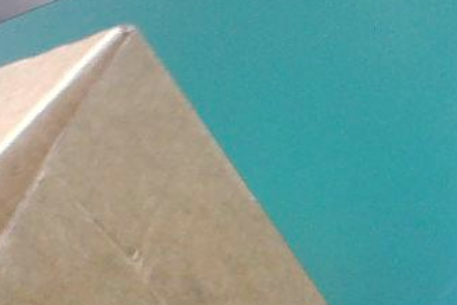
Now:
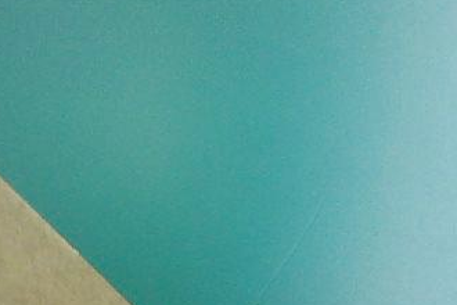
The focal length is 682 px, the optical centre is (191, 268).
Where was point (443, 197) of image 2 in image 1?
out of view
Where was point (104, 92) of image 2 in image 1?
[283, 151]
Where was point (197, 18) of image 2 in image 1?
[369, 83]
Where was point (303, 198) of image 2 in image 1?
out of view
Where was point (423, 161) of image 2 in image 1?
out of view
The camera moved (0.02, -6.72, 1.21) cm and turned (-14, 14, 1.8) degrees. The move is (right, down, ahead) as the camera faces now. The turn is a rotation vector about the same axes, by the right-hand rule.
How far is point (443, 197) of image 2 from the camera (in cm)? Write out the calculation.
In image 1: out of view, so can't triangulate
Depth ≈ 25.8 cm
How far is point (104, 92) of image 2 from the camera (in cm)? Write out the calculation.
In image 1: (283, 151)
Lens distortion: small
Without the rotation = (283, 151) rotated by (14, -14, -1.8) degrees = (108, -33)
Disparity in y = -33 − 92 = -125 px
Pixels from centre = -33 − 268 = -301 px
Depth = (focal length × move down − pixels from centre × move ahead) ÷ disparity = (682 × (-6.72) − (-301) × 1.21) ÷ (-125) = (-4583.04 − (-364.21)) ÷ (-125) = -4218.83 ÷ (-125) = 33.8 cm
